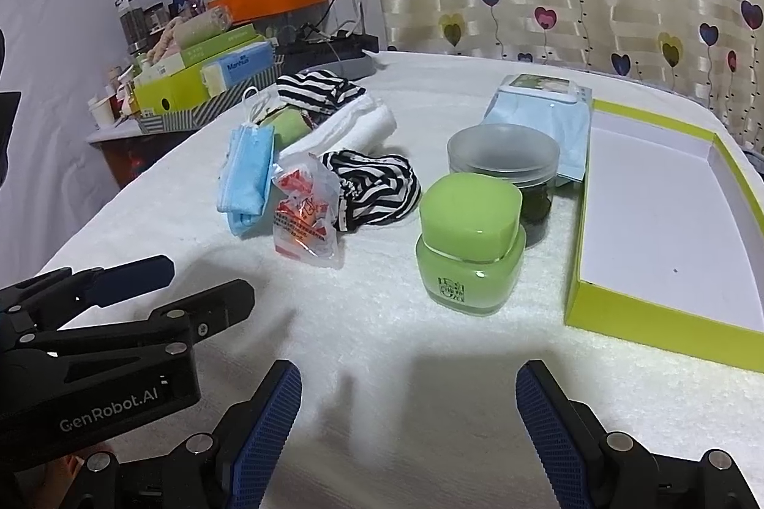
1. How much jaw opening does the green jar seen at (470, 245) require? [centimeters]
Looks like 5.3cm.
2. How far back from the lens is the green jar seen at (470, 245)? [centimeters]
Depth: 16.6cm.
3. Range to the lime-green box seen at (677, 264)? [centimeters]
20.3cm from the camera.
